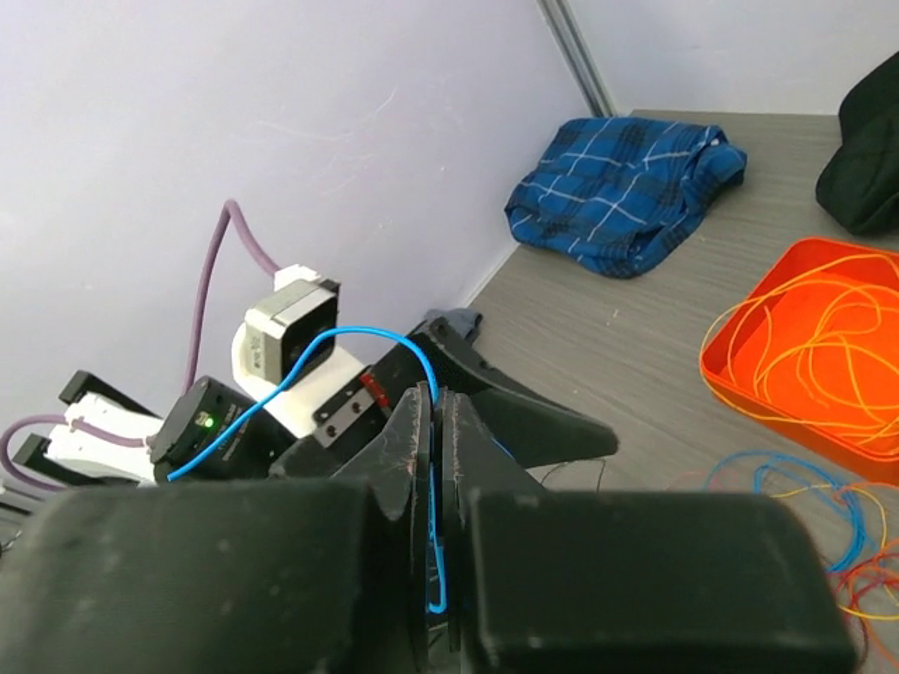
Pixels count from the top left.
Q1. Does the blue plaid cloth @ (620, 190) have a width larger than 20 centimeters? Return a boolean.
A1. true

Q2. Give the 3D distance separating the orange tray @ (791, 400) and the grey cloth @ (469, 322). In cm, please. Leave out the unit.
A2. 43.8

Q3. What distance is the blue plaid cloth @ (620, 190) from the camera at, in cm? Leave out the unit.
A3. 77.9

